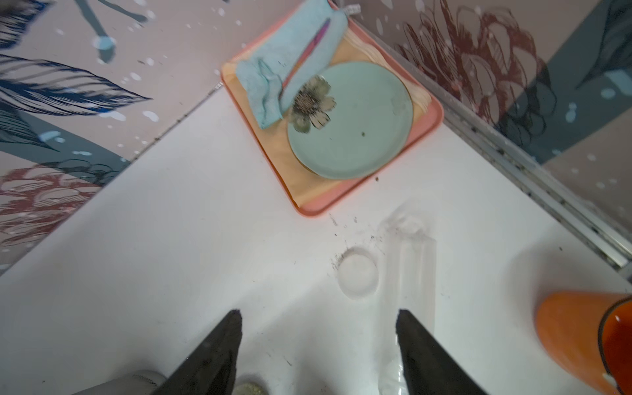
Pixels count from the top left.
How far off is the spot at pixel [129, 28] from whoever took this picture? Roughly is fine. 37 cm
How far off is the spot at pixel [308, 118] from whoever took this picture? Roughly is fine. 38 cm
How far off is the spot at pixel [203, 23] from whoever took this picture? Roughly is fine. 42 cm
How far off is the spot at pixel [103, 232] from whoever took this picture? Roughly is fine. 44 cm
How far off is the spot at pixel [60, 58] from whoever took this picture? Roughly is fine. 35 cm
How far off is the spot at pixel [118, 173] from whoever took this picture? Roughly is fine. 52 cm
